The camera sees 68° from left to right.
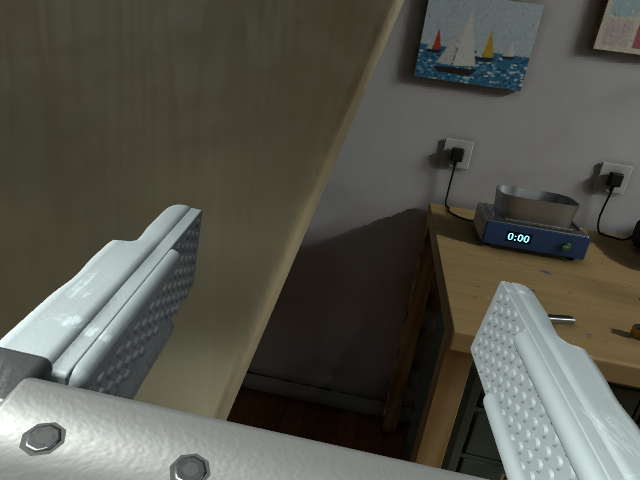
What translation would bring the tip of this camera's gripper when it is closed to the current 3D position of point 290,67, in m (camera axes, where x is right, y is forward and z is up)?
(-0.023, 0.102, 0.107)

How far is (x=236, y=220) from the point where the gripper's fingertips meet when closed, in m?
0.153

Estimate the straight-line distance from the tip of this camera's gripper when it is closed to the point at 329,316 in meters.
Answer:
1.563

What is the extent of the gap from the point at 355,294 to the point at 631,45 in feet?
3.500

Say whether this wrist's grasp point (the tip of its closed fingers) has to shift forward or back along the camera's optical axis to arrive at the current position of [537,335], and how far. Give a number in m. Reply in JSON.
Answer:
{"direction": "back", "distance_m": 0.030}

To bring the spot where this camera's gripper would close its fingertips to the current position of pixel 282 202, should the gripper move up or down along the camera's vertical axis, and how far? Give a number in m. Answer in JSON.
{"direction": "up", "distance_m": 0.036}

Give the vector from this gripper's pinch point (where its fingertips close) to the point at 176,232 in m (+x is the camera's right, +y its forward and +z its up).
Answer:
(-0.046, -0.024, 0.016)

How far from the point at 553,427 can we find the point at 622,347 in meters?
0.837

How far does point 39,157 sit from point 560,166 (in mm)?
1416

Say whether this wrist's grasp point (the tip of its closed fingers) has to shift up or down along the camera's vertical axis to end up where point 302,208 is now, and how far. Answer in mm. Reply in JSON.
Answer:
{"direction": "up", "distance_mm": 33}

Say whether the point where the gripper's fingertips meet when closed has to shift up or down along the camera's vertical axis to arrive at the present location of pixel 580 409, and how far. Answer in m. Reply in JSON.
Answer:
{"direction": "down", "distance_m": 0.022}

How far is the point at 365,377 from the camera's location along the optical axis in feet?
5.771

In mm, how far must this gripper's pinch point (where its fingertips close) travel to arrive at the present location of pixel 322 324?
1584

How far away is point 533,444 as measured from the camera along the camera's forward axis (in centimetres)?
10.8

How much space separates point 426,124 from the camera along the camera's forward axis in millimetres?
1411

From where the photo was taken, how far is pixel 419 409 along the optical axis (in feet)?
4.707

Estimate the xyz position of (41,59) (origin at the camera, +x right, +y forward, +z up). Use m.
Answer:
(-0.163, 0.276, 0.106)

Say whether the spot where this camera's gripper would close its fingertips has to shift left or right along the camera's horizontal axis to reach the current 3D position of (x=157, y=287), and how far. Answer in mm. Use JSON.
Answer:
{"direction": "left", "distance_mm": 44}

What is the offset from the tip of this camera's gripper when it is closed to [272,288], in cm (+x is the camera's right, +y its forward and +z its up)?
(-3.8, 15.5, -1.8)

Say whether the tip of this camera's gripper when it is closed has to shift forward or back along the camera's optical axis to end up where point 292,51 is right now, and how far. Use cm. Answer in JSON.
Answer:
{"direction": "forward", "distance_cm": 9.9}
